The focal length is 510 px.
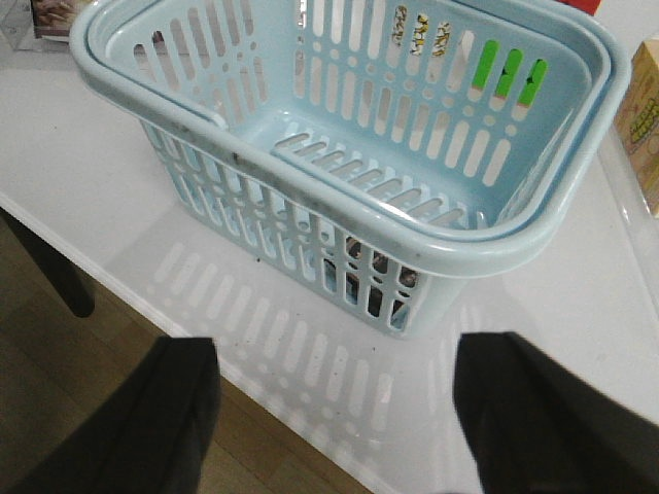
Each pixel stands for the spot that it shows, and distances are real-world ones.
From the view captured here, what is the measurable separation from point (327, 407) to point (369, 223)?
0.609 ft

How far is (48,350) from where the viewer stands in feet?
3.941

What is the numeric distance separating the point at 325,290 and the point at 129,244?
18.3cm

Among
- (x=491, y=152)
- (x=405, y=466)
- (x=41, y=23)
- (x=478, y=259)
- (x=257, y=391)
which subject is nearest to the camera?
(x=478, y=259)

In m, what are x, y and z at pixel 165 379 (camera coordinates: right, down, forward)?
(-0.030, 0.027, 0.094)

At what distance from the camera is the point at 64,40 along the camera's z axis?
0.589 meters

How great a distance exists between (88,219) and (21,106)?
0.183m

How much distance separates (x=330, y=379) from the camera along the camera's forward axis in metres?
0.383

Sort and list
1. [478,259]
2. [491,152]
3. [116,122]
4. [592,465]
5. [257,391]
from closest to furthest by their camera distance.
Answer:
1. [592,465]
2. [478,259]
3. [257,391]
4. [491,152]
5. [116,122]

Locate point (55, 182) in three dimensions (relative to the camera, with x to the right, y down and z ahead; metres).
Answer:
(-0.257, -0.050, 0.485)

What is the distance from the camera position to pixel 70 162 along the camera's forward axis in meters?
0.500

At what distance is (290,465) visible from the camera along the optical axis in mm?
1047

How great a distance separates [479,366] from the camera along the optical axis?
0.317 feet

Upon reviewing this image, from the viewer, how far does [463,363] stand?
10.5 centimetres

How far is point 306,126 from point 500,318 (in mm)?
269

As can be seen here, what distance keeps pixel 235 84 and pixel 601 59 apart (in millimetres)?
299

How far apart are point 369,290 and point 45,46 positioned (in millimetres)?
502

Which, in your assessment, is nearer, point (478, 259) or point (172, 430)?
point (172, 430)

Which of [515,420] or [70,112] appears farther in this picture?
[70,112]

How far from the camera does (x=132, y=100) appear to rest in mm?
291

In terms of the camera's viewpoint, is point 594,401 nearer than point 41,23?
Yes

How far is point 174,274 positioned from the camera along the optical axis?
43.1 centimetres

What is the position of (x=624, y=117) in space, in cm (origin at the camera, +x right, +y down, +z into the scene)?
(30.1, -11.9, 51.7)
